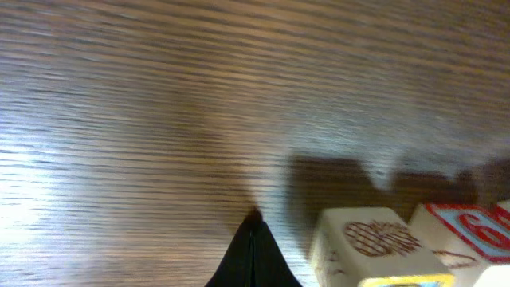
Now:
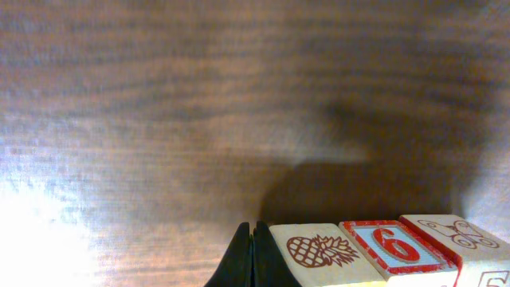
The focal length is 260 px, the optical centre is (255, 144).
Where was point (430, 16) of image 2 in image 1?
out of view
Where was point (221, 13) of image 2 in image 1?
out of view
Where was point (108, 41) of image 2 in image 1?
out of view
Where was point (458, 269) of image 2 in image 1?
out of view
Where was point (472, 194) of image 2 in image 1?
out of view
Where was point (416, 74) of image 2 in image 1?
out of view
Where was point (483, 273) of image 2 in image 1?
out of view
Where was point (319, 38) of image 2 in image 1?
out of view
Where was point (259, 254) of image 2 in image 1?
on the gripper
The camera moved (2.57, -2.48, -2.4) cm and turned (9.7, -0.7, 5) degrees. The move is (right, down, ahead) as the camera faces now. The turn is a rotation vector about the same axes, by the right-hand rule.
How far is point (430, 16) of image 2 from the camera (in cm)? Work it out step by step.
Same point in image 1: out of view, so can't triangulate
Depth by eye ≈ 9.8 cm
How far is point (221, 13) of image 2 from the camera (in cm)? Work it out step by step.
Same point in image 1: out of view, so can't triangulate
Depth by eye ≈ 8.7 cm
